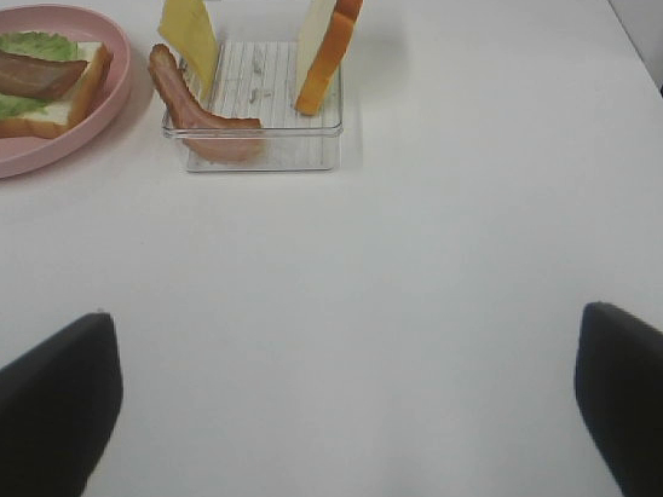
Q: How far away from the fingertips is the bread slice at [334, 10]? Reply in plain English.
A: Distance from the fingertips to the bread slice at [334, 10]: 35.7 cm.
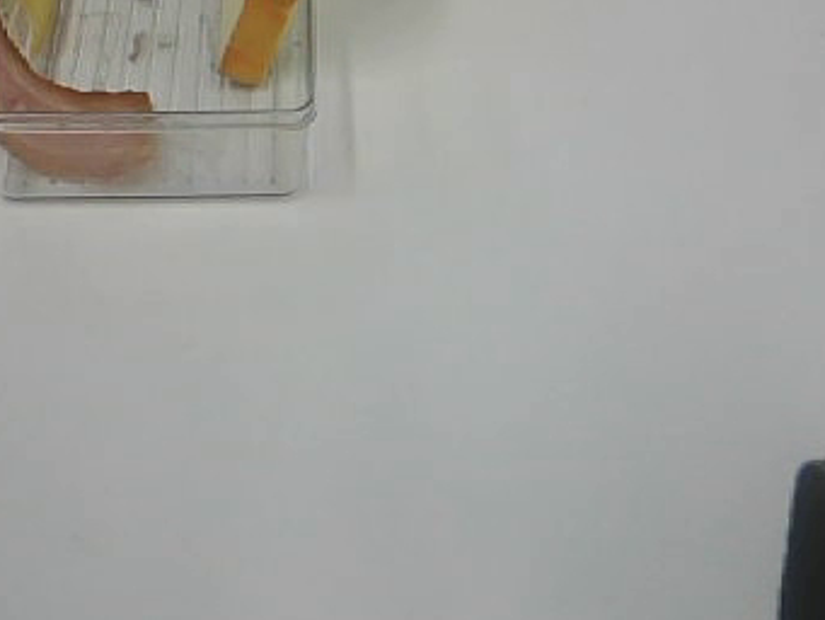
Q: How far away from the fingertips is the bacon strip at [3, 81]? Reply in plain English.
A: Distance from the fingertips to the bacon strip at [3, 81]: 36.5 cm.
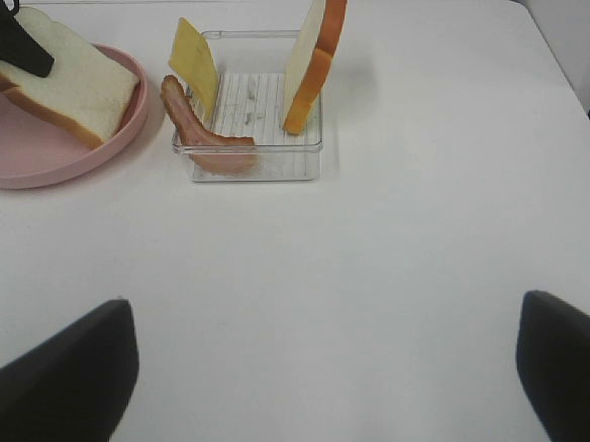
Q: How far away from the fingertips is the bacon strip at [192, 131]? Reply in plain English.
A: Distance from the fingertips to the bacon strip at [192, 131]: 36.6 cm.
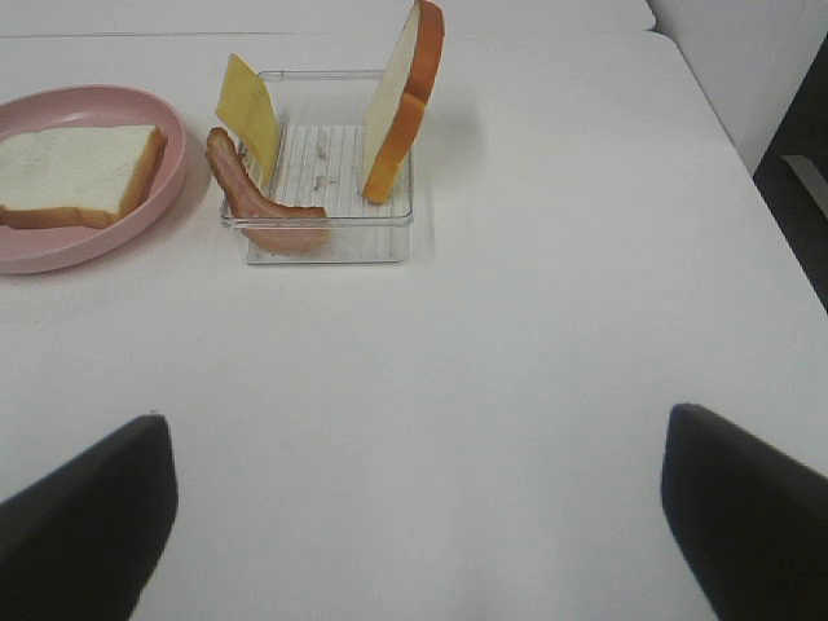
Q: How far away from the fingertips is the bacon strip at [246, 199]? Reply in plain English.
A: Distance from the fingertips to the bacon strip at [246, 199]: 36.6 cm.
